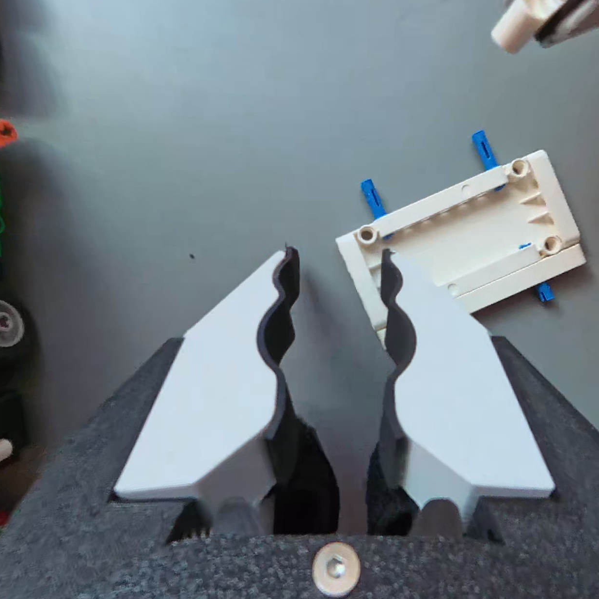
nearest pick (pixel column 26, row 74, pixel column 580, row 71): pixel column 580, row 71
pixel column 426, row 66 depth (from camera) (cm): 15.2
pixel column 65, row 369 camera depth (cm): 16.8
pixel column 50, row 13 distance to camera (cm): 16.6
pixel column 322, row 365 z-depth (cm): 15.8
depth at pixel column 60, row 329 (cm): 16.8
